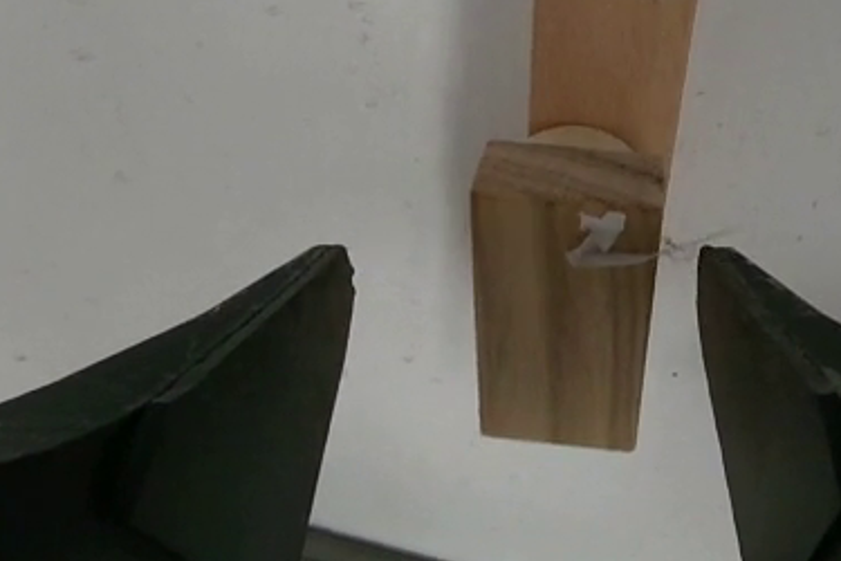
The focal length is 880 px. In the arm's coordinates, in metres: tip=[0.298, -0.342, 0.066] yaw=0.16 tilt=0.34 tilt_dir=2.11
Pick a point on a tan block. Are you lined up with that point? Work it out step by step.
Tan block: at (564, 326)
Going straight down, the gripper lands at: (516, 265)
Gap right in the image ≈ 0.009 m
Gap up in the image ≈ -0.006 m
Image right, in the arm's axes = (cos(yaw), sin(yaw)) = (cos(0.16), sin(0.16)) = (0.987, 0.159)
Image up, in the arm's axes = (-sin(yaw), cos(yaw)) = (-0.159, 0.987)
Move = gap right · image right + gap up · image up = 0.009 · (0.987, 0.159) + (-0.006) · (-0.159, 0.987) = (0.010, -0.004) m
Goal = tip + move = (0.298, -0.342) + (0.010, -0.004) = (0.308, -0.346) m
Distance to move = √(0.010² + (-0.004)²) = 0.011 m
Lined up (within 0.02 m)? 0.011 < 0.02, so yes
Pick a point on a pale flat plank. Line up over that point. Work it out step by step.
Pale flat plank: at (617, 34)
Going straight down, the gripper lands at: (516, 265)
Gap right in the image ≈ 0.013 m
Gap up in the image ≈ 0.026 m
Image right, in the arm's axes = (cos(yaw), sin(yaw)) = (cos(0.16), sin(0.16)) = (0.987, 0.159)
Image up, in the arm's axes = (-sin(yaw), cos(yaw)) = (-0.159, 0.987)
Move = gap right · image right + gap up · image up = 0.013 · (0.987, 0.159) + 0.026 · (-0.159, 0.987) = (0.009, 0.028) m
Goal = tip + move = (0.298, -0.342) + (0.009, 0.028) = (0.307, -0.314) m
Distance to move = √(0.009² + 0.028²) = 0.029 m
Lined up before moving (within 0.02 m)? 0.029 ≥ 0.02, so no
